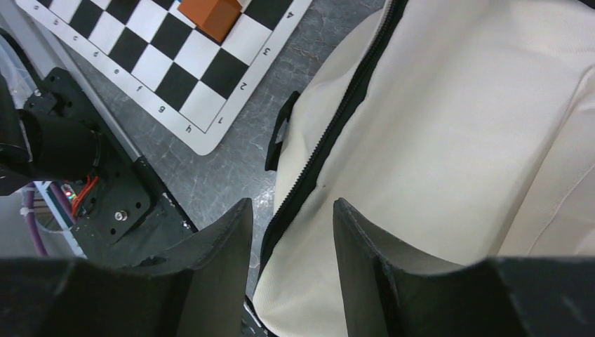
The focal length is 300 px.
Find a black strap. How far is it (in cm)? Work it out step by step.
Position in the image: (276, 143)
Endpoints: (268, 170), (292, 92)
Apparent span = √((292 − 268)² + (170 − 92)²) = 82 px
Actual span ≈ 6.8 cm
Depth = focal length × actual span ÷ apparent span = 300 × 6.8 ÷ 82 = 24.9 cm
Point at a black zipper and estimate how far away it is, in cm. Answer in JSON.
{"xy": [304, 186], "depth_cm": 14.6}
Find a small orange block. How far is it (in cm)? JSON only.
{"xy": [213, 14], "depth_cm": 25.6}
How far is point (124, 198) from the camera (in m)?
0.29
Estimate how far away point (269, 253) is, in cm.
15.7
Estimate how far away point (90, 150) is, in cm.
29.2
